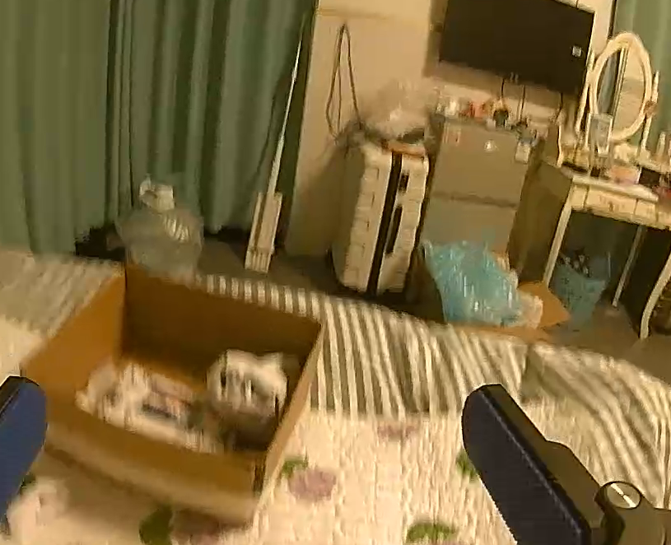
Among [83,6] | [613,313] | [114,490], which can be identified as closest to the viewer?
[114,490]

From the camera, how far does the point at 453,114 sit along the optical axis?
1.798 m

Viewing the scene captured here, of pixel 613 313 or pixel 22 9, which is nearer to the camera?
pixel 22 9

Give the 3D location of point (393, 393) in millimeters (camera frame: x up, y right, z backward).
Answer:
(-133, 67, -551)

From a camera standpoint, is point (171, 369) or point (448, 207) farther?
point (448, 207)

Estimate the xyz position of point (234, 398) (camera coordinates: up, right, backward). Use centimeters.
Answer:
(-9.8, -7.6, -38.0)

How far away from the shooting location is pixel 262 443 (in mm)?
391

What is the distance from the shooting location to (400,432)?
49.0 cm

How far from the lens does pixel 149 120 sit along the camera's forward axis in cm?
209.4

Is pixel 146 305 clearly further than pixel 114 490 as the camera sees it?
Yes

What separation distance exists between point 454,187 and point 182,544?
1.664 metres

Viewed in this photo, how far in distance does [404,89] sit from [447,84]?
0.190m

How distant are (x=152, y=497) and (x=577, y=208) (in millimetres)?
1893

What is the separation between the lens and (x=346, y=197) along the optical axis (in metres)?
2.042

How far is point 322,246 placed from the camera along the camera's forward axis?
7.584 feet

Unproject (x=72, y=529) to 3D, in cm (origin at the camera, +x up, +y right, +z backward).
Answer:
(-21.3, -20.1, -33.2)

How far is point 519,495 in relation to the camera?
0.090m

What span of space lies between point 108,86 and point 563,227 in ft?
6.572

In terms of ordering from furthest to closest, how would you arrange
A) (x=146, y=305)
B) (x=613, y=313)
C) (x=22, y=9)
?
(x=613, y=313), (x=22, y=9), (x=146, y=305)

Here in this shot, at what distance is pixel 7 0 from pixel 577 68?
2200 mm

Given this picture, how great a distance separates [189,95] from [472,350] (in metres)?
1.848

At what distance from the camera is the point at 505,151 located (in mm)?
1796

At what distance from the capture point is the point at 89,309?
415mm
